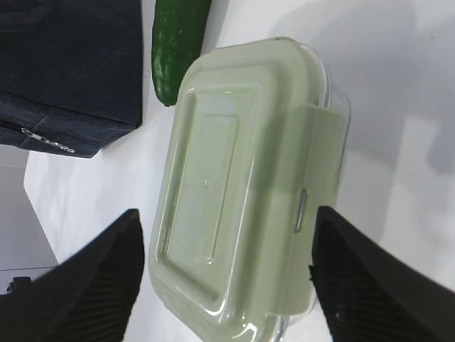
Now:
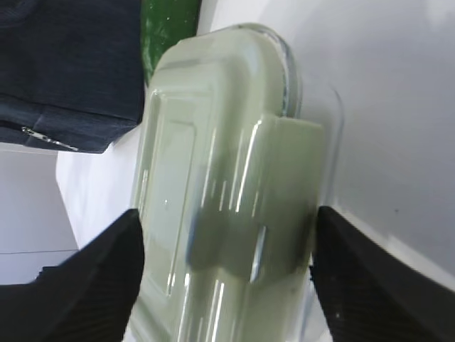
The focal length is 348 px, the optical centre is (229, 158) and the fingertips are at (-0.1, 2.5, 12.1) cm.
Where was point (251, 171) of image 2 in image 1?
[296, 146]
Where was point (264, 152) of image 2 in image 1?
[307, 131]
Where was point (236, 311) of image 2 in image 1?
[282, 260]
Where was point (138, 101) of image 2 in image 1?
[137, 106]
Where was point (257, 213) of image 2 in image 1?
[301, 179]
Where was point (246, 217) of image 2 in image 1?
[292, 182]
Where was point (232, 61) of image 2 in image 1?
[277, 64]
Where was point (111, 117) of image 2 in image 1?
[111, 121]
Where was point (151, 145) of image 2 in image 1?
[185, 137]
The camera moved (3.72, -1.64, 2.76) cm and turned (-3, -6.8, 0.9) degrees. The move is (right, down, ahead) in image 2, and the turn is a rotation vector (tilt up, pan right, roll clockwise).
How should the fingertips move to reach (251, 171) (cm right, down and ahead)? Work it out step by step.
Same point in image 1: (296, 146)
Lens distortion: small
Without the rotation = (296, 146) rotated by (3, 6.8, -0.9) degrees = (340, 126)
Parallax in x = 340 - 251 = 89 px
Pixels from centre = 340 - 229 = 111 px
Depth = (focal length · move right - pixels from centre · move ahead) / parallax = (348 · 3.72 - 111 · 2.76) / 89 = (1294.56 - 306.36) / 89 = 988.2 / 89 = 11.1 cm
Right of the camera = (x - centre x) · depth / focal length = (251 - 229) · 11.1 / 348 = 0.7 cm
Down from the camera = (y - centre y) · depth / focal length = (171 - 158) · 11.1 / 348 = 0.4 cm
Offset = (right, down, depth) - fingertips = (0.7, 0.4, 11.1) - (-0.1, 2.5, 12.1) = (0.8, -2.1, -1.0) cm
Between the fingers? no
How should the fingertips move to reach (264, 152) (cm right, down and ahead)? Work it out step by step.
Same point in image 1: (307, 131)
Lens distortion: small
Without the rotation = (307, 131) rotated by (3, 6.8, -0.9) degrees = (352, 110)
Parallax in x = 352 - 264 = 88 px
Pixels from centre = 352 - 229 = 123 px
Depth = (focal length · move right - pixels from centre · move ahead) / parallax = (348 · 3.72 - 123 · 2.76) / 88 = (1294.56 - 339.48) / 88 = 955.08 / 88 = 10.9 cm
Right of the camera = (x - centre x) · depth / focal length = (264 - 229) · 10.9 / 348 = 1.1 cm
Down from the camera = (y - centre y) · depth / focal length = (152 - 158) · 10.9 / 348 = -0.2 cm
Offset = (right, down, depth) - fingertips = (1.1, -0.2, 10.9) - (-0.1, 2.5, 12.1) = (1.2, -2.7, -1.2) cm
Between the fingers? no
